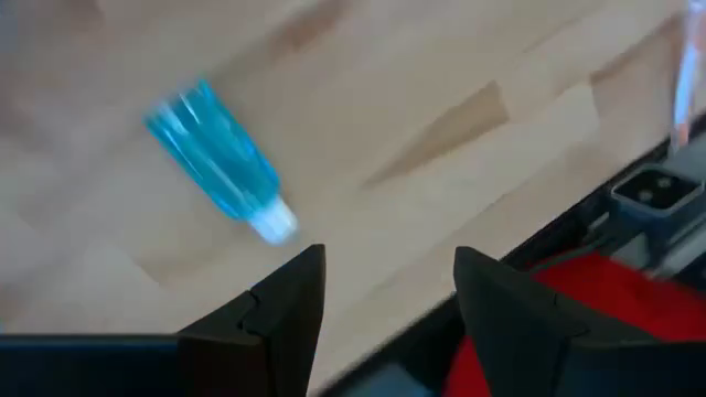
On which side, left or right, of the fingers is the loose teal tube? Left, I think.
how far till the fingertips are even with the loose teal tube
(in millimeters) Looks like 89 mm.
